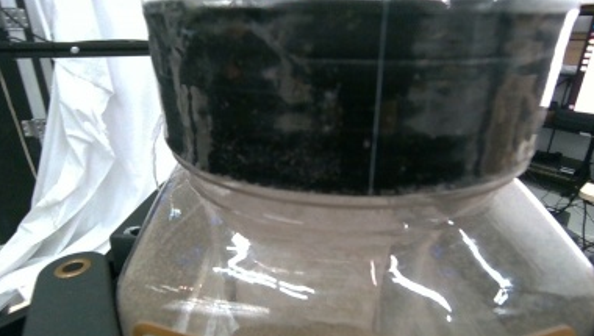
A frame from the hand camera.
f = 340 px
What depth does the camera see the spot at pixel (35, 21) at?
Approximately 54.4 in
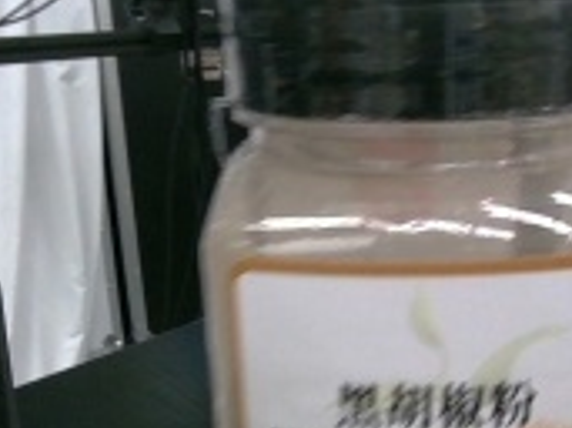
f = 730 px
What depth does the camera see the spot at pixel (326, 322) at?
Approximately 3.8 in
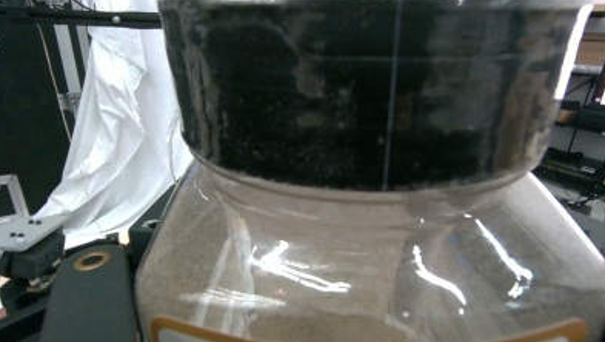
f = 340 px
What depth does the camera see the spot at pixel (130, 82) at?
Approximately 61.2 in
